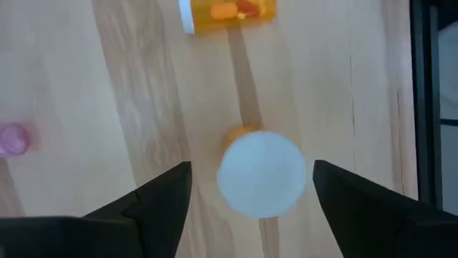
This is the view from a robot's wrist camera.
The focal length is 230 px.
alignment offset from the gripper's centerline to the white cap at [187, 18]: 4.0 cm to the left; 7.3 cm up.
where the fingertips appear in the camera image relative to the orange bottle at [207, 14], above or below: Below.
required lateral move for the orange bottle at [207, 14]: Left.
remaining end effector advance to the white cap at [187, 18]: 7.2 cm.
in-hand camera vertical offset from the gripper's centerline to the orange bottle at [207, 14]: 7.6 cm up.
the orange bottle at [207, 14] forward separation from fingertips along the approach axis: 7.5 cm.
